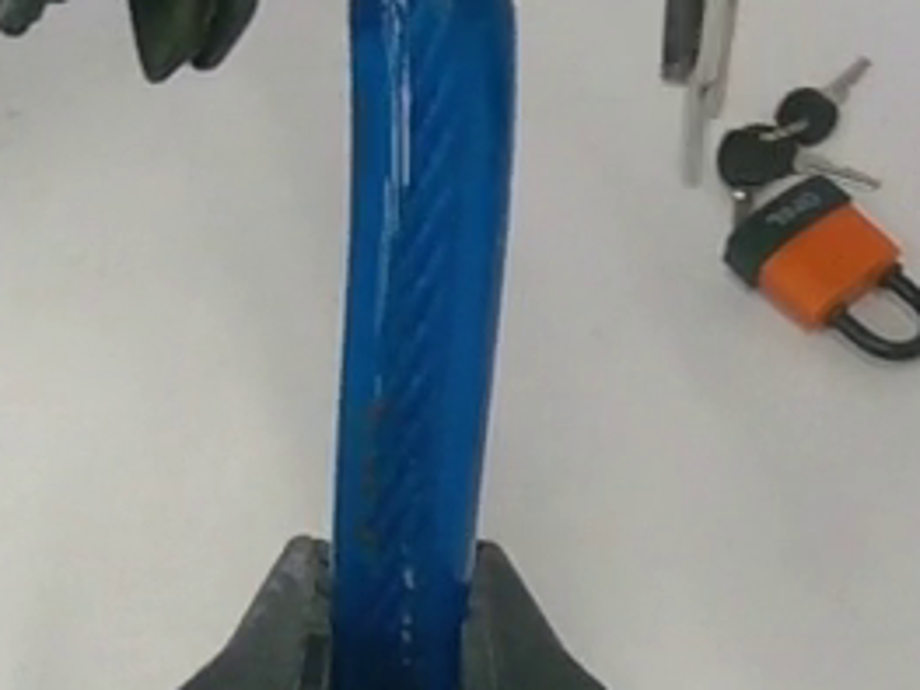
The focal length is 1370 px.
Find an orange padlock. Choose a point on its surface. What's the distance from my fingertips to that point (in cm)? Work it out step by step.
Where the fingertips would meet: pixel (401, 571), depth ~ 14.9 cm
Orange padlock: pixel (809, 250), depth ~ 45.7 cm
Forward = object depth - fingertip depth = 45.7 - 14.9 = 30.8 cm
Right of the fingertips ~ 13.4 cm
Down from the fingertips ~ -7.1 cm
Distance = sqrt(forward**2 + right**2 + down**2) = sqrt(30.8**2 + 13.4**2 + (-7.1)**2) = 34.3 cm
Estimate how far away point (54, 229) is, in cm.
53.3
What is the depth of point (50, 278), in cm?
51.9
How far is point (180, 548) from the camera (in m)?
0.45
